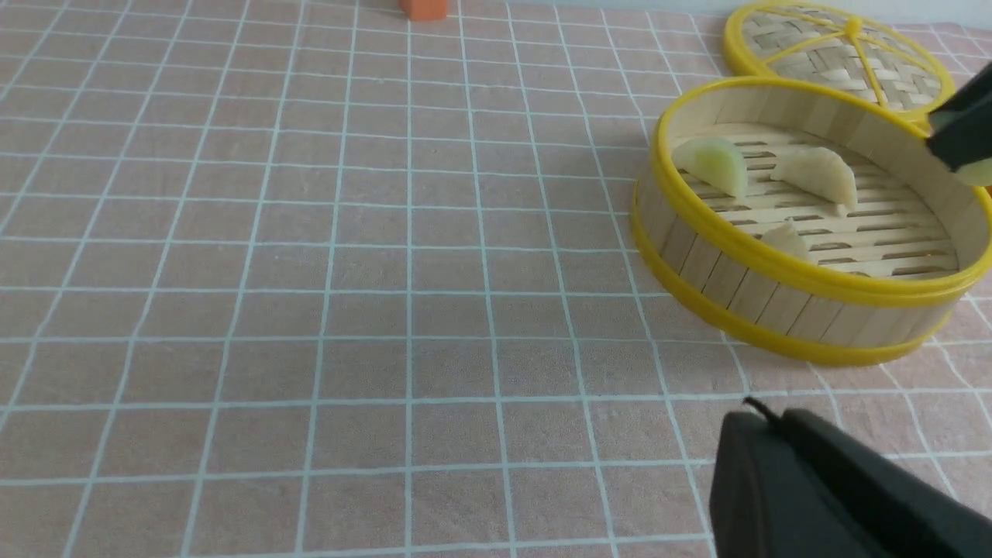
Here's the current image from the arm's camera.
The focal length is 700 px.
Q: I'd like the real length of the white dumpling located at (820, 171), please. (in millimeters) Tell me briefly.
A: The real-world length of the white dumpling located at (820, 171) comes to approximately 52 millimeters.
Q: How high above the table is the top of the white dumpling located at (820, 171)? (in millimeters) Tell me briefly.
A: The top of the white dumpling located at (820, 171) is 54 millimeters above the table.
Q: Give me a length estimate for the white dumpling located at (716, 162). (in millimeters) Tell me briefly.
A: Tip to tip, the white dumpling located at (716, 162) measures about 51 millimeters.
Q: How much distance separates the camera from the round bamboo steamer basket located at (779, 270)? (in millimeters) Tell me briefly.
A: The round bamboo steamer basket located at (779, 270) lies at roughly 391 millimeters from the camera.
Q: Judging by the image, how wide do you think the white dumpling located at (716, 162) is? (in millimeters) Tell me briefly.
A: The width across the white dumpling located at (716, 162) works out to 32 millimeters.
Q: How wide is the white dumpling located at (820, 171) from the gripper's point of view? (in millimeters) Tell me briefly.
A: The white dumpling located at (820, 171) has a width of 32 millimeters.
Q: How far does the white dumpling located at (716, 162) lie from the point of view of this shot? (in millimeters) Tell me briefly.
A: The white dumpling located at (716, 162) is at a depth of 482 millimeters.
